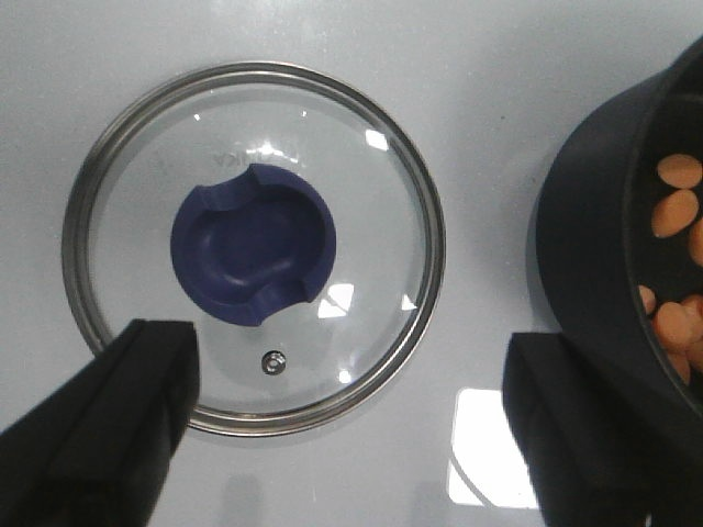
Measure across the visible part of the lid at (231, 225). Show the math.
Physical span ≈ 17.5 cm
Opposite edges: (105, 132), (407, 356)
Apparent span = sqrt((407 - 105)^2 + (356 - 132)^2) = 376 px
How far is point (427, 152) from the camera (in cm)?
26.8
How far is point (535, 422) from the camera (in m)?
0.091
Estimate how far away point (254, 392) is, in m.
0.255
